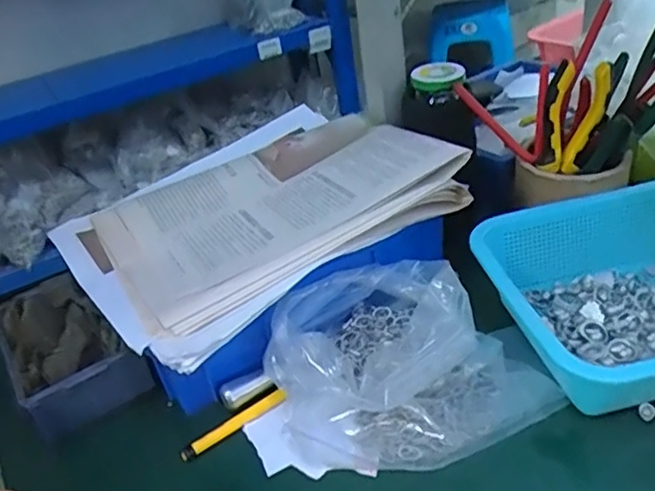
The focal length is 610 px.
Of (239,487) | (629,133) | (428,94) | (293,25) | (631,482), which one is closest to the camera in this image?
(631,482)

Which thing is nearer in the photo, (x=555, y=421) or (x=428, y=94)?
(x=555, y=421)

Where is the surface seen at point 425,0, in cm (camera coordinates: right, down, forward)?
(30.2, -75.3, 186.0)

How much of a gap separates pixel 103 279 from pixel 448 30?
5.221 ft

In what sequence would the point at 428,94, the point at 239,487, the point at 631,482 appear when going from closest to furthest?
the point at 631,482, the point at 239,487, the point at 428,94

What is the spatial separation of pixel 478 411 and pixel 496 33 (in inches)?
68.94

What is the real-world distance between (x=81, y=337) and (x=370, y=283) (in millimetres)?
242

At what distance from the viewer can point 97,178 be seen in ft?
7.680

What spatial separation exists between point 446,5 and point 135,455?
6.075 feet

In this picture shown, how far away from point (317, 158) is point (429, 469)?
0.287m

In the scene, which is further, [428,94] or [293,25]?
[293,25]

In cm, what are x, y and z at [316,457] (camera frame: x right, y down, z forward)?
(-0.8, 14.9, 42.4)

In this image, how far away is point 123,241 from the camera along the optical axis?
51.5cm

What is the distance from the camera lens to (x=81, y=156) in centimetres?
250.7

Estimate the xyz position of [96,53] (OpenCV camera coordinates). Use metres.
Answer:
(-0.815, -0.678, 2.141)

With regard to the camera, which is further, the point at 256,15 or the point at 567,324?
the point at 256,15

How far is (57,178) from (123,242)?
6.700 feet

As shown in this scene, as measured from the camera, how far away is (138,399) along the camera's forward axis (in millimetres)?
505

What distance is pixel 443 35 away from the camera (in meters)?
1.844

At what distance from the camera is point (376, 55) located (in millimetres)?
539

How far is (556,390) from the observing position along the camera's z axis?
44.8cm

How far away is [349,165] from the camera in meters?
0.525

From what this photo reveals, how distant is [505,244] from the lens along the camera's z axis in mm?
505
